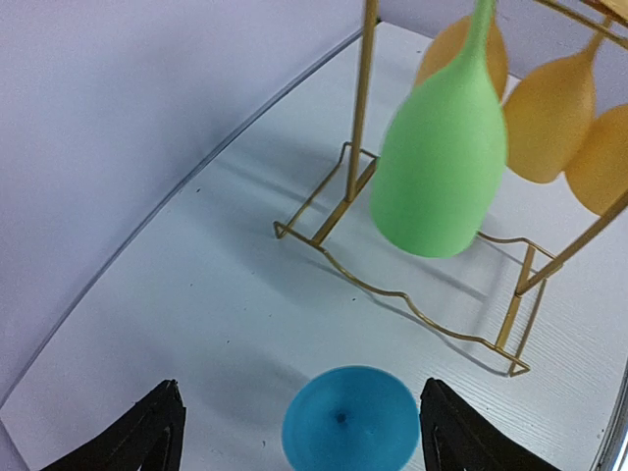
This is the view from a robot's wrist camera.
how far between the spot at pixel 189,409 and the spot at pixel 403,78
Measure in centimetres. 63.9
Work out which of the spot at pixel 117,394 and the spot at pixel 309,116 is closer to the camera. spot at pixel 117,394
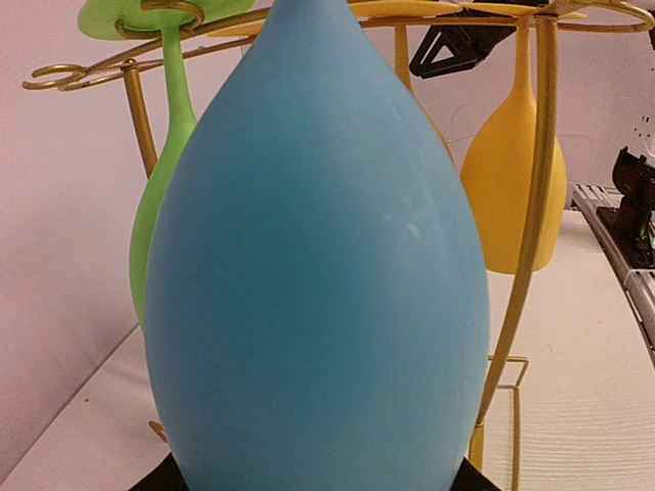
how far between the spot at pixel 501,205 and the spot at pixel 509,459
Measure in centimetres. 23.3
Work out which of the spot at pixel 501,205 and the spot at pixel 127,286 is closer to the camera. spot at pixel 501,205
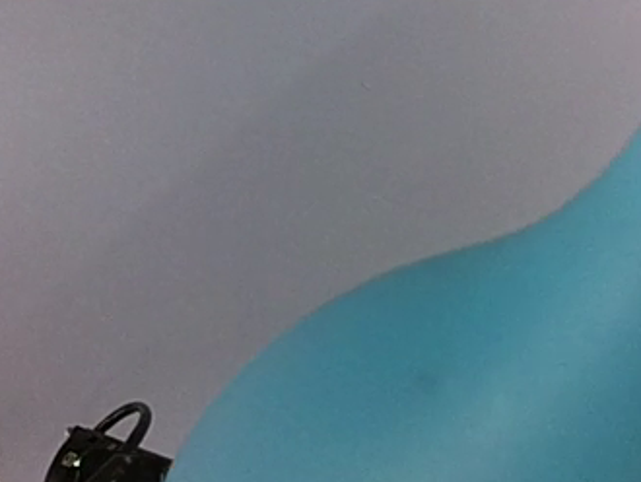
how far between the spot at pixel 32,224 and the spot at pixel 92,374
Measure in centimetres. 13.6
